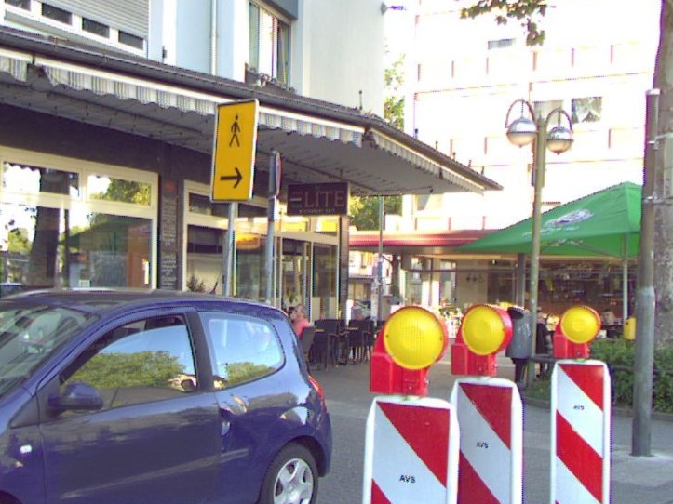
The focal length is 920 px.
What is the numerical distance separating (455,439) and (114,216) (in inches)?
236

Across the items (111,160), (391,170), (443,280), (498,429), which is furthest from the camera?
(443,280)

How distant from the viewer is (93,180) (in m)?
12.7

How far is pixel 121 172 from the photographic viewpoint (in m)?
12.7

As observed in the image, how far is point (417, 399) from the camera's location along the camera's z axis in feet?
40.8

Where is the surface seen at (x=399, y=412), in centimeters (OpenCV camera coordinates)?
(71, 182, 1110)

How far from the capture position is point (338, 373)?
1543cm

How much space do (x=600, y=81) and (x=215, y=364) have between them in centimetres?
3116

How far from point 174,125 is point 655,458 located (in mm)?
6992

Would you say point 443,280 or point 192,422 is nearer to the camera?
point 192,422

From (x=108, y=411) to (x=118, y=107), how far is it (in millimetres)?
7246

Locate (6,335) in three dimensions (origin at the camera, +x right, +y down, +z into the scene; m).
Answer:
(-1.77, 0.43, 4.74)

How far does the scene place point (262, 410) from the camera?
18.3 ft

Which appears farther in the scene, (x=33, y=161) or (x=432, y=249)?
(x=432, y=249)

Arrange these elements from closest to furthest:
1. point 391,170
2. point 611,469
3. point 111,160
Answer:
point 611,469 → point 111,160 → point 391,170

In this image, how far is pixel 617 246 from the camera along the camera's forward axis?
1692 cm

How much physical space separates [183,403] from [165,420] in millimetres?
168

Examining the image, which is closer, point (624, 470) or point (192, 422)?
point (192, 422)

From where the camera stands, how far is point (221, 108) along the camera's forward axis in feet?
28.5

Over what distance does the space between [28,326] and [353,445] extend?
15.2 feet

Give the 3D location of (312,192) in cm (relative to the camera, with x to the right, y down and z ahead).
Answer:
(-50, -106, 1767)

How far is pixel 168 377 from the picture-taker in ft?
17.8

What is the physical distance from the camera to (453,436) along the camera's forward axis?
976cm
